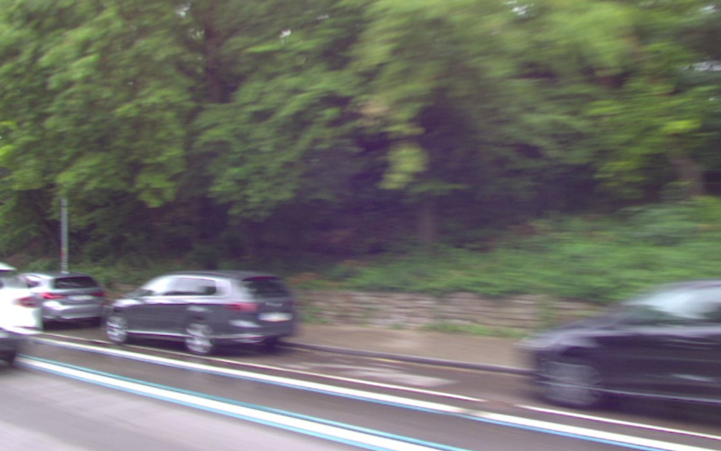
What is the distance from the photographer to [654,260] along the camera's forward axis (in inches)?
505

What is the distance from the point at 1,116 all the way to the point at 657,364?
16507mm

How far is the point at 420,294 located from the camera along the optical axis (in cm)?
1531

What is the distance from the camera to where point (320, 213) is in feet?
76.9

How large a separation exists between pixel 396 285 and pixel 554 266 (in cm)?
374

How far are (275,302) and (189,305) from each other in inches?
61.6

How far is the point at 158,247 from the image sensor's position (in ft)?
87.8

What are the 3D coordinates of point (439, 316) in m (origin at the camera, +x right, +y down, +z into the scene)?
(1.74, 1.96, 14.92)

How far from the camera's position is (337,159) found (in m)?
23.3

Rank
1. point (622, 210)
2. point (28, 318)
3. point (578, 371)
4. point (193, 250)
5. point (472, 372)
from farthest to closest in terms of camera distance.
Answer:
1. point (193, 250)
2. point (622, 210)
3. point (472, 372)
4. point (28, 318)
5. point (578, 371)

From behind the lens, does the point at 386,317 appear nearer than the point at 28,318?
No

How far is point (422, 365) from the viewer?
434 inches

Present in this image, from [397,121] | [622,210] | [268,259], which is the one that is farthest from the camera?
[268,259]

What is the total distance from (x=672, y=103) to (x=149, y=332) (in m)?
12.2

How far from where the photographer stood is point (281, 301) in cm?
1233

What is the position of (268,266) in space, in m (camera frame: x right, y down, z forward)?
(-2.83, 1.22, 21.19)

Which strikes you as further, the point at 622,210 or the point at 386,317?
the point at 622,210

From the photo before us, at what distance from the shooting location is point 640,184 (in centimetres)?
1792

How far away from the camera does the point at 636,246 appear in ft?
45.6

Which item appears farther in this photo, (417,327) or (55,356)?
(417,327)

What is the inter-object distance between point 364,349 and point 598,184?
30.2ft

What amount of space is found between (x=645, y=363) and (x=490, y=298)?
7215 millimetres

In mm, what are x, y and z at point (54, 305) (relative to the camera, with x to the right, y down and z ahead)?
(-4186, 1064, 9444)
